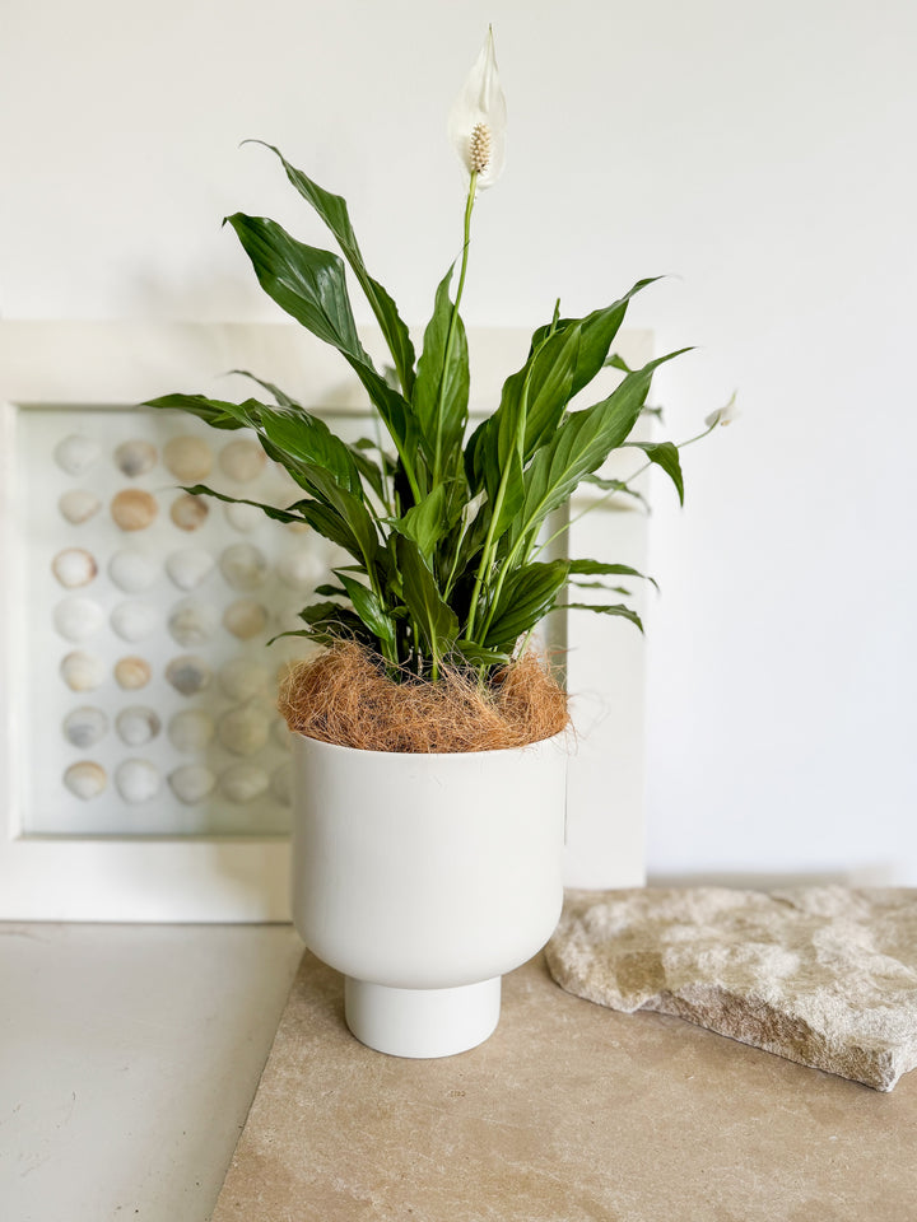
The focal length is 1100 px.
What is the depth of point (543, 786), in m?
0.66
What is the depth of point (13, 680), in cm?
86.7
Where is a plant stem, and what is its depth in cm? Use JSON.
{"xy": [454, 329], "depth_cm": 65.2}
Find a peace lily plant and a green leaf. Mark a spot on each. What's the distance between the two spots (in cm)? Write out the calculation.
Peace lily plant: at (427, 467), depth ≈ 70.7 cm
Green leaf: at (321, 309), depth ≈ 65.0 cm
Offset across the image ≈ 10.5 cm
Depth offset = 70.7 − 65.0 = 5.7 cm
Total distance = √(offset across the image² + depth offset²) = √(10.5² + 5.7²) = 11.9 cm
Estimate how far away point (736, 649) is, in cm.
90.3
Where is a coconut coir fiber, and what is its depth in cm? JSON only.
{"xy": [419, 705], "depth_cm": 63.4}
